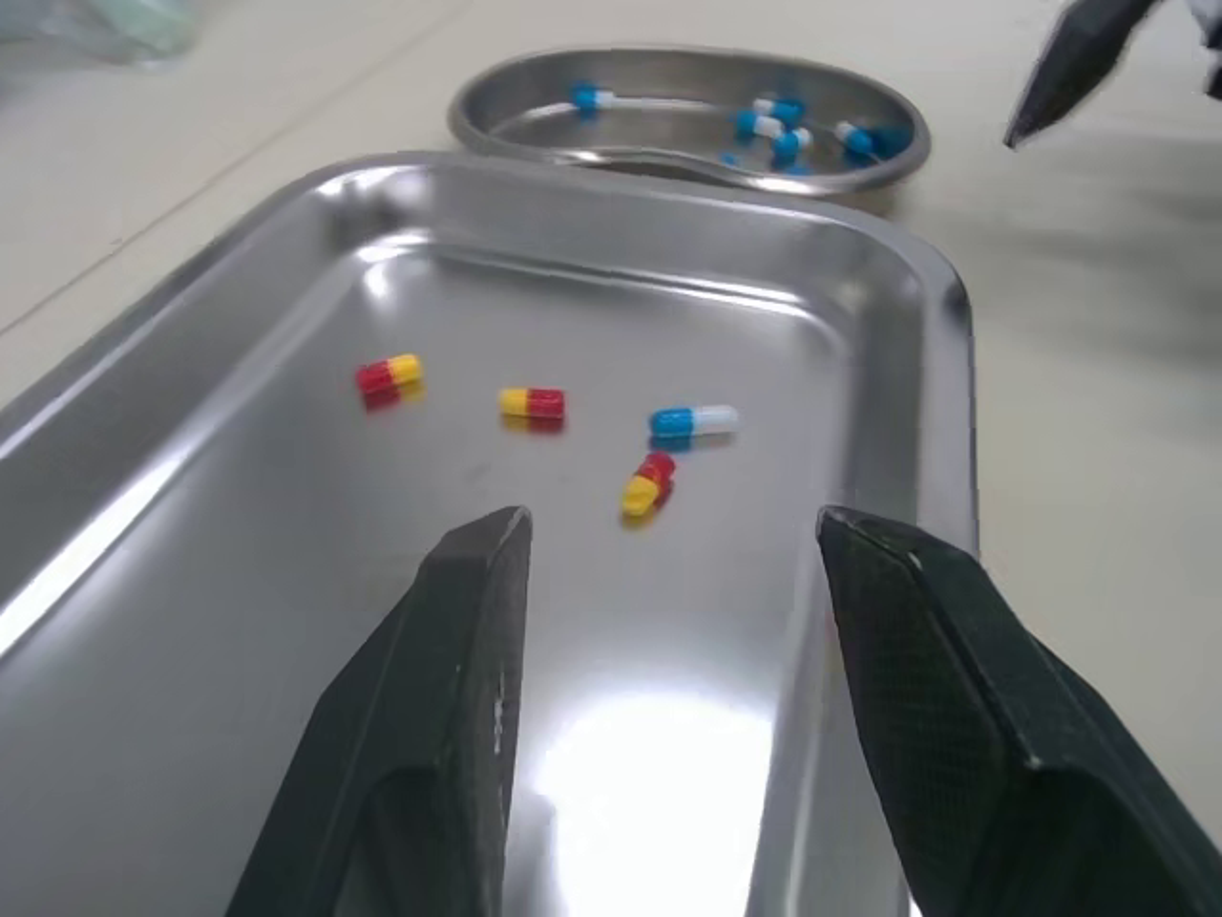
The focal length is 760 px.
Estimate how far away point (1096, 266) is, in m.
0.246
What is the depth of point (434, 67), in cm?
38.8
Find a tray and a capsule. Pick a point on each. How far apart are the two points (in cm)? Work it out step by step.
Tray: pixel (669, 123), depth ≈ 32.6 cm
Capsule: pixel (718, 419), depth ≈ 19.6 cm
Offset in the image plane ≈ 13.5 cm
Depth offset = 32.6 − 19.6 = 13.0 cm
Distance = √(offset in the image plane² + depth offset²) = √(13.5² + 13.0²) = 18.7 cm
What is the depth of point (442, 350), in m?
0.225
